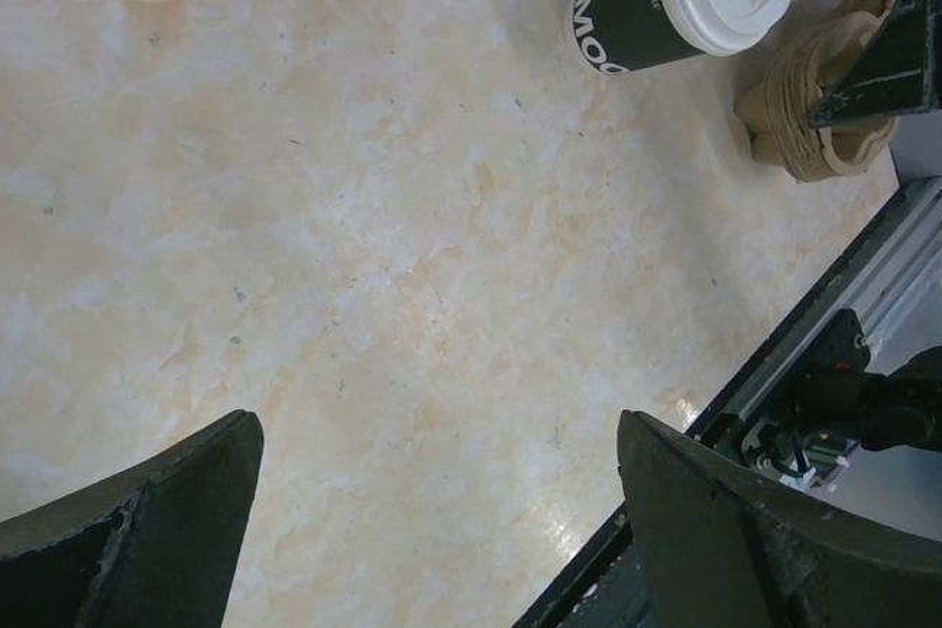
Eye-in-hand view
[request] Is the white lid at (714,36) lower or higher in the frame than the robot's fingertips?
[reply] In the frame, the white lid at (714,36) appears higher than the robot's fingertips.
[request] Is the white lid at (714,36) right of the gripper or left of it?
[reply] I'm going with right.
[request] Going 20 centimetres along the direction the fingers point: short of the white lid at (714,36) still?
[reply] Yep.
